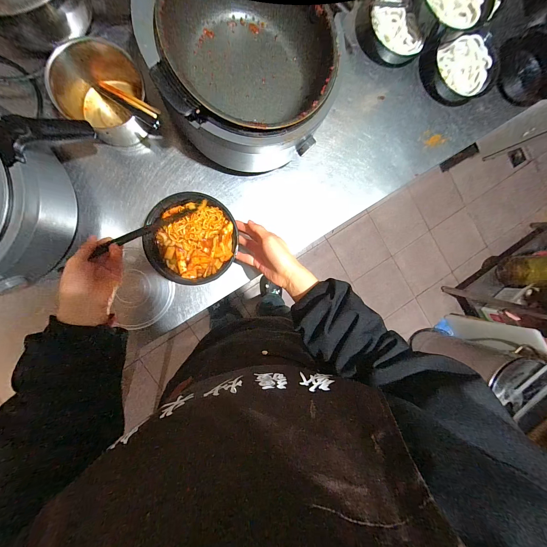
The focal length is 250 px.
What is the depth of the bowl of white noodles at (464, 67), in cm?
60.4
